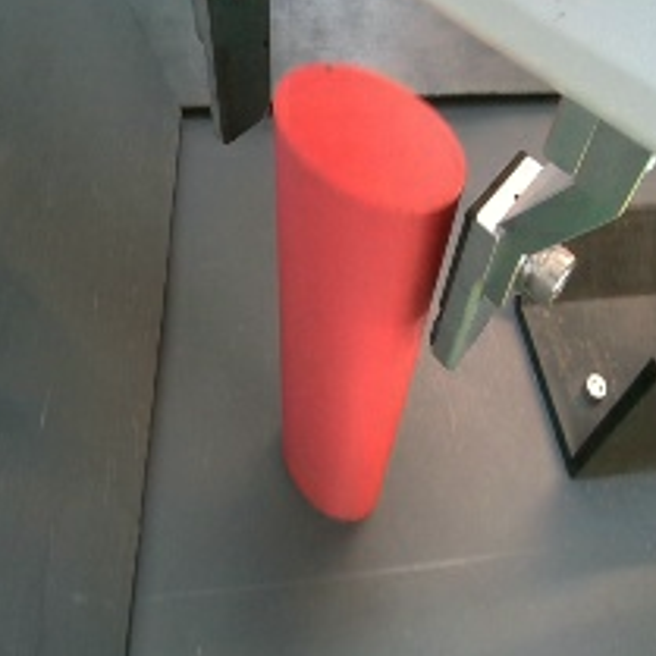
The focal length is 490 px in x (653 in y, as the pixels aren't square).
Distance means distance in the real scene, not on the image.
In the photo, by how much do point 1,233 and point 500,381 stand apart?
250 mm

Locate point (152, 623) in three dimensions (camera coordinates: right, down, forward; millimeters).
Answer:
(-75, 94, 207)

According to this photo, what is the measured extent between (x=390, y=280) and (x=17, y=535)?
0.500 feet

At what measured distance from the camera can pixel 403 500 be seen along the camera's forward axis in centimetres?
23.9

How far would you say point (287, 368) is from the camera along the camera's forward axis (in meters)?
0.184

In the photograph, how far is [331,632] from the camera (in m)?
0.211

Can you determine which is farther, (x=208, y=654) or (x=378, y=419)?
(x=208, y=654)

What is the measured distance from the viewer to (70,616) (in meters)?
0.181

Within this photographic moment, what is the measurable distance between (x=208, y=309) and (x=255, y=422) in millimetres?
62

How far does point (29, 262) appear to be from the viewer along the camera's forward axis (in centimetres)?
21.1

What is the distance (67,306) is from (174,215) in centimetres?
10.6

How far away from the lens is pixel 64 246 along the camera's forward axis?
0.229m

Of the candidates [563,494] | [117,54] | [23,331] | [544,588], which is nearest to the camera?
[23,331]

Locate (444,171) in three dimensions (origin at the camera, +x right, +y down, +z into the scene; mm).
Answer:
(28, -28, 118)

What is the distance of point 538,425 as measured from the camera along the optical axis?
0.262 meters

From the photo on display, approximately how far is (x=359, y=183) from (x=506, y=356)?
0.193 metres

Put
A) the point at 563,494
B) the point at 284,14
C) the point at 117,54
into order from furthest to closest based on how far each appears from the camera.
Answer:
1. the point at 284,14
2. the point at 117,54
3. the point at 563,494

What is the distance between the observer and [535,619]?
21.9cm

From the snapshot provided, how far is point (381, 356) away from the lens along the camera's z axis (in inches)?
5.80

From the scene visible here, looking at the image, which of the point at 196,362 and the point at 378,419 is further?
the point at 196,362

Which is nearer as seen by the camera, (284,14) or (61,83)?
(61,83)

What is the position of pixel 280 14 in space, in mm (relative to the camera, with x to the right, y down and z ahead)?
(-34, -170, 348)

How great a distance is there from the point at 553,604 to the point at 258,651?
0.427 feet
